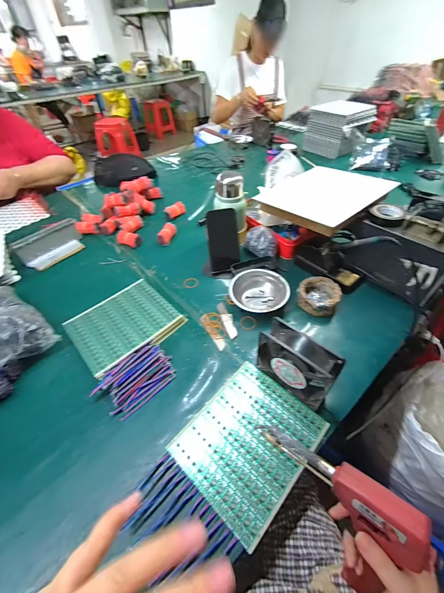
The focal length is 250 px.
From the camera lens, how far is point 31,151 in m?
0.997

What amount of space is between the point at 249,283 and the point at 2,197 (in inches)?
37.49

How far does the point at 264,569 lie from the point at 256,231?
2.080 ft

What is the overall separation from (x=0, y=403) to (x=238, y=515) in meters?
0.440

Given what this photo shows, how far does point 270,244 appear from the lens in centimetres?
63.9

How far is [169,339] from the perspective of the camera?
517mm

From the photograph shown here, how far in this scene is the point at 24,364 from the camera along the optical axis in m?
0.483

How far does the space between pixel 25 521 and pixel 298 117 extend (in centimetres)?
198.8

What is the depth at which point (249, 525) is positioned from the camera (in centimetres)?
31.8

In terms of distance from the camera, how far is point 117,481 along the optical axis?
1.171ft

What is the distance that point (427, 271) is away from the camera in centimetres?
48.8

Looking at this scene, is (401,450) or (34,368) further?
(401,450)

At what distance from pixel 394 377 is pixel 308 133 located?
116.1 centimetres

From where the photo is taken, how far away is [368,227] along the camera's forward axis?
20.73 inches

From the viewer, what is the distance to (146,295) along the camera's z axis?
57.9 centimetres

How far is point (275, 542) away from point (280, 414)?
0.182 m

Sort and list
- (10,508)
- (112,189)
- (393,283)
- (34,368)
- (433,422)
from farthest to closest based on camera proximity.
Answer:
(112,189) > (433,422) > (393,283) > (34,368) > (10,508)

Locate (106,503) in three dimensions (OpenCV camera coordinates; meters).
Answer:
(-0.157, 0.280, 0.341)

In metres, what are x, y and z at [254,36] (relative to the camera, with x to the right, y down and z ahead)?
(0.176, -1.396, 1.355)

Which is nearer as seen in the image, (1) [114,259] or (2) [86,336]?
(2) [86,336]

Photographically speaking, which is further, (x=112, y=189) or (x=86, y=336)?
(x=112, y=189)

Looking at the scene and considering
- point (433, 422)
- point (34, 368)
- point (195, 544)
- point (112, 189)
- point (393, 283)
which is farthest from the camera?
point (112, 189)

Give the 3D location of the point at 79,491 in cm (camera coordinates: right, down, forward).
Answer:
(-20.0, 27.3, 35.3)
